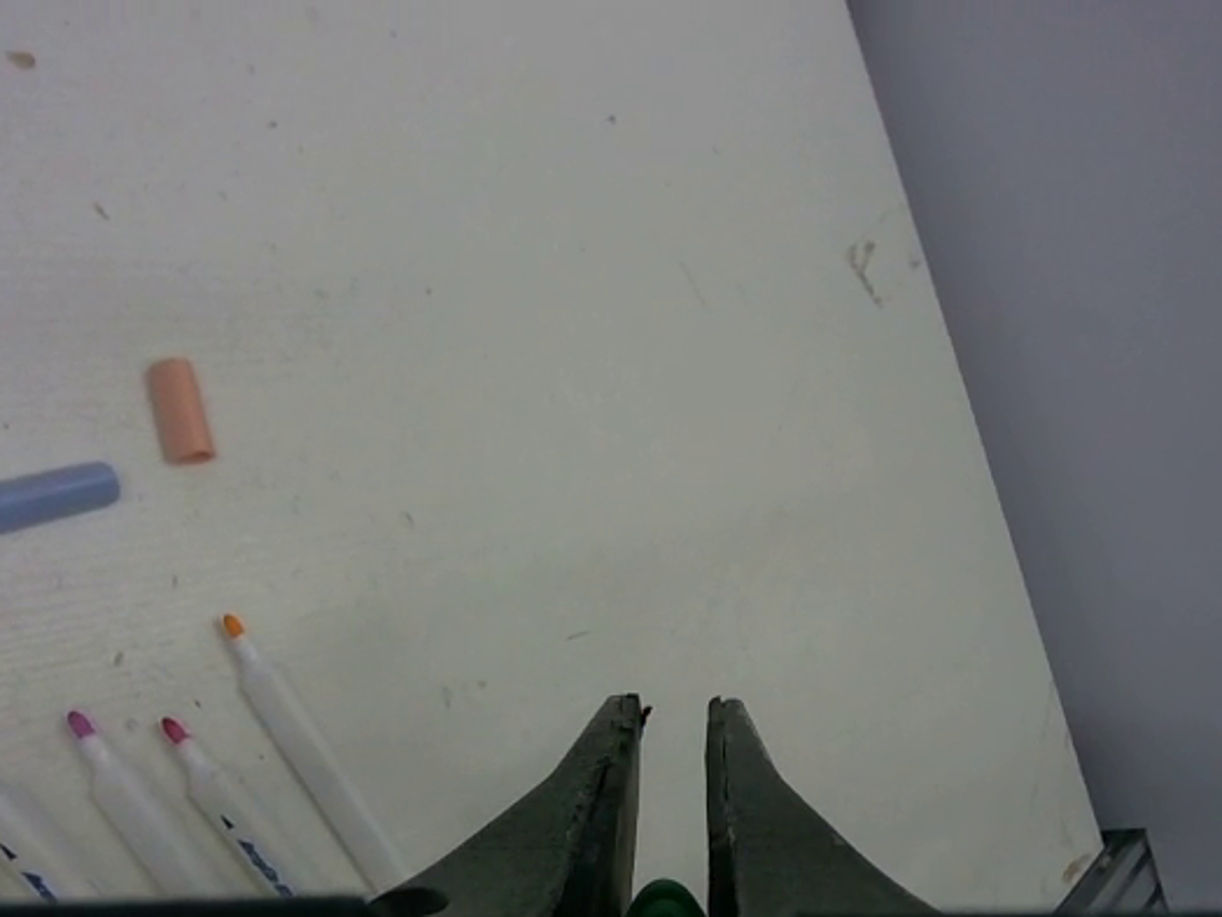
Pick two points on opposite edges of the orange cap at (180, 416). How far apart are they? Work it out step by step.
True size ≈ 3.2 cm
Edges: (166, 359), (191, 461)
Size in pixels = sqrt((191 - 166)^2 + (461 - 359)^2) = 105 px
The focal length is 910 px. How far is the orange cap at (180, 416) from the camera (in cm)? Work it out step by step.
Depth = focal length * true size / size in pixels = 910 * 3.2 / 105 = 27.7 cm
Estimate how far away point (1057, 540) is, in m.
0.69
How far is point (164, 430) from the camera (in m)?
0.27
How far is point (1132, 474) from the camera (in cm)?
65.0
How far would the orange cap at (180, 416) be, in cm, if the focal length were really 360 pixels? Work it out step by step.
Depth = focal length * true size / size in pixels = 360 * 3.2 / 105 = 11.0 cm
